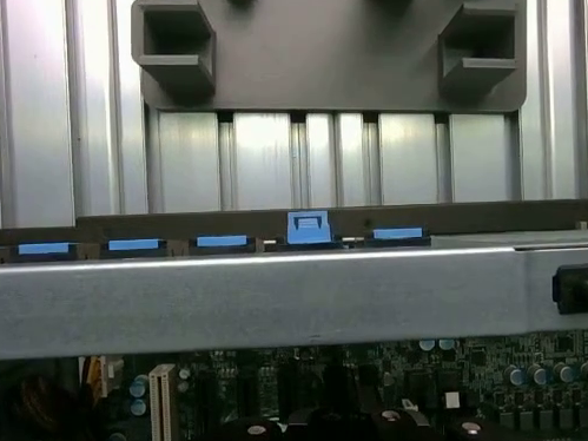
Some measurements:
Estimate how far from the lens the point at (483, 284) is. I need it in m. 0.084
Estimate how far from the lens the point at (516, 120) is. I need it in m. 0.256
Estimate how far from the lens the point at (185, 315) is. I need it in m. 0.086
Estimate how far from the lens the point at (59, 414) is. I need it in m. 0.174
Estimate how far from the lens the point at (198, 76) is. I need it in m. 0.232
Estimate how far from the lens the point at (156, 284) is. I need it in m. 0.086
